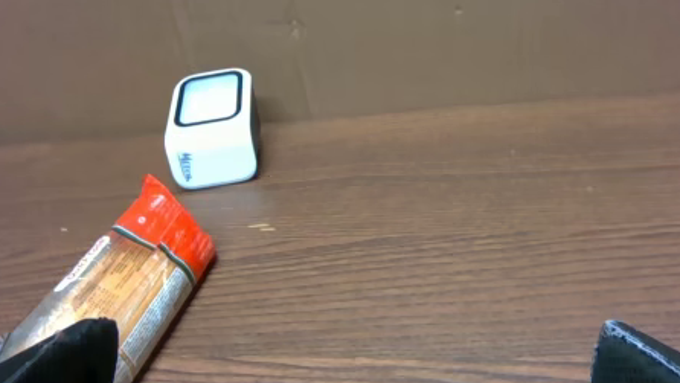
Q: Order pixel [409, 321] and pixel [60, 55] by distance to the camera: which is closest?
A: pixel [409, 321]
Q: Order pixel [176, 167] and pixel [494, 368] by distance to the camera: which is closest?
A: pixel [494, 368]
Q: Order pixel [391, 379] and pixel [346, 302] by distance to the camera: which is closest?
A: pixel [391, 379]
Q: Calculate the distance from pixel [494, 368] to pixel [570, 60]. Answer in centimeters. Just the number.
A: 41.0
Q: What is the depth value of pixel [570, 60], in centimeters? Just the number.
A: 55.6
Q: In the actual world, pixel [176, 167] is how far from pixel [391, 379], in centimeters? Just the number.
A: 32.5
